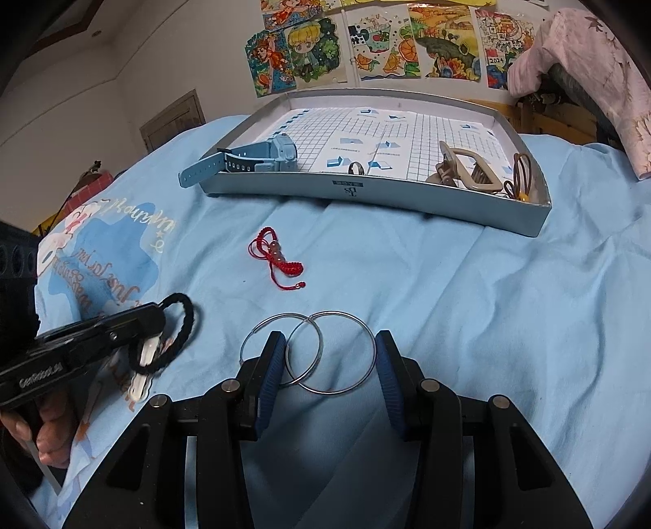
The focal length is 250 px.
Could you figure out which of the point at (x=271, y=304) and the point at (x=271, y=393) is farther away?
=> point at (x=271, y=304)
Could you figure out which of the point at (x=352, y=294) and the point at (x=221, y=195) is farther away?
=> point at (x=221, y=195)
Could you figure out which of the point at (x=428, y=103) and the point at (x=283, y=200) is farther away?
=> point at (x=428, y=103)
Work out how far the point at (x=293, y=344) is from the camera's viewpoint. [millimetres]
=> 118
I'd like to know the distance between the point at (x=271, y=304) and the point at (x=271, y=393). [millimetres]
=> 59
